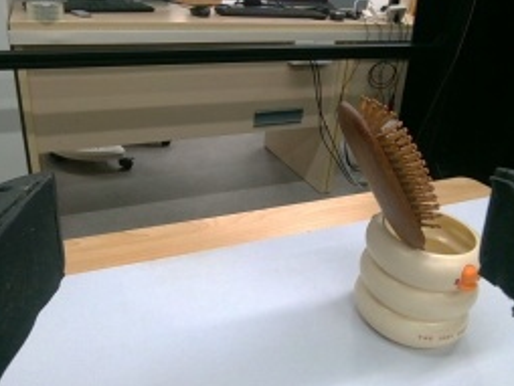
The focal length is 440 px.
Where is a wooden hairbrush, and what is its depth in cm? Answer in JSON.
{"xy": [377, 136], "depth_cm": 32.2}
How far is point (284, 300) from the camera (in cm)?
44.0
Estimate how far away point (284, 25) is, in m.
1.573
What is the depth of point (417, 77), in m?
1.538
